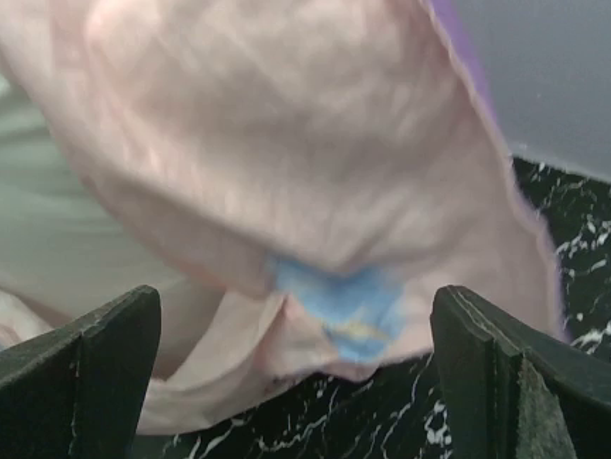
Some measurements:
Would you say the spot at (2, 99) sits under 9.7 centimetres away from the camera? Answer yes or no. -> No.
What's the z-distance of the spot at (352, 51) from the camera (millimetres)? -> Measured from the camera, the spot at (352, 51) is 205 millimetres away.
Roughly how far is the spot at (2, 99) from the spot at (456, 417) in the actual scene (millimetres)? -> The segment joining the spot at (2, 99) and the spot at (456, 417) has a length of 198 millimetres.
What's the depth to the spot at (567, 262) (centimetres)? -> From the lens, the spot at (567, 262) is about 61.2 centimetres away.
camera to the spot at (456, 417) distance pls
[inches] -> The camera sees the spot at (456, 417) at a depth of 4.9 inches.
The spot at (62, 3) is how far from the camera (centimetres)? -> Measured from the camera, the spot at (62, 3) is 19.6 centimetres away.
